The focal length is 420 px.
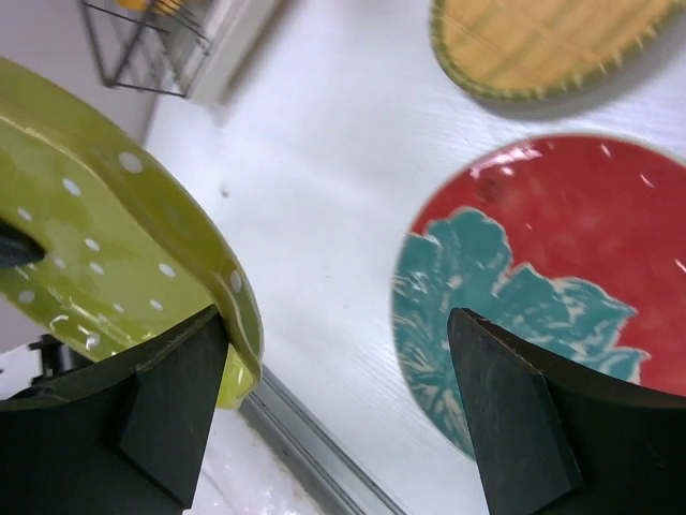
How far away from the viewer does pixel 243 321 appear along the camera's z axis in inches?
5.63

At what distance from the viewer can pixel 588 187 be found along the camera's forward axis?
9.73 inches

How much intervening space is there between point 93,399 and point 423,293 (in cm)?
26.2

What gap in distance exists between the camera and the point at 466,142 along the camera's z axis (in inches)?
12.49

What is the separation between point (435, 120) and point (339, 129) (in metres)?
0.105

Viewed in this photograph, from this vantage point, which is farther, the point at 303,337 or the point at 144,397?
the point at 303,337

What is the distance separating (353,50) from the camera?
0.406 m

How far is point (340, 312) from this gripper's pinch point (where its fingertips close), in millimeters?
233

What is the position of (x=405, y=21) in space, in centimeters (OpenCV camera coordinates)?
(5.8, -20.5, 36.8)

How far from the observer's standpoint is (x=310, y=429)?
39.1 cm

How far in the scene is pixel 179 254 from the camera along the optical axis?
0.123 m

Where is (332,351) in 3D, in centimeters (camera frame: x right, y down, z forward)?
(-0.6, 8.6, 38.1)

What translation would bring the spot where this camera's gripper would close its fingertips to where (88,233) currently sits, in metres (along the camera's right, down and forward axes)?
(-0.101, -0.030, 0.020)

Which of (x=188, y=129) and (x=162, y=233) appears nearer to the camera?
(x=162, y=233)

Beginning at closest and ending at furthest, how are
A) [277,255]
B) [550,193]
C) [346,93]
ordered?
[550,193] → [346,93] → [277,255]

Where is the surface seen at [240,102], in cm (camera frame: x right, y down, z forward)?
(-12.3, -19.1, 52.4)

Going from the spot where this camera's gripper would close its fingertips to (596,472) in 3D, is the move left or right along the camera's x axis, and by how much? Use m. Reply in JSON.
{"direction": "right", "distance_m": 0.038}

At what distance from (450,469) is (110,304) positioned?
0.247m

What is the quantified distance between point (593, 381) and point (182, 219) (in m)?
0.110

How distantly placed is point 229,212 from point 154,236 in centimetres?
40.4

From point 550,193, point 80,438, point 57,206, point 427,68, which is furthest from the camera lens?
point 427,68

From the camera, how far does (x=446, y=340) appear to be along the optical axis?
29.9cm

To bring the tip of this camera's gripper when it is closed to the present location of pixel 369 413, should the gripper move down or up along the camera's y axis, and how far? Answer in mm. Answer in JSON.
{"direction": "down", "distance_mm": 109}

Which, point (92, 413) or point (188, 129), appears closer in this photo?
point (92, 413)

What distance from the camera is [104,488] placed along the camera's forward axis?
0.072 m

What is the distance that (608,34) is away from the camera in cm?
25.0

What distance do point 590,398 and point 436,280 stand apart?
24.3 cm
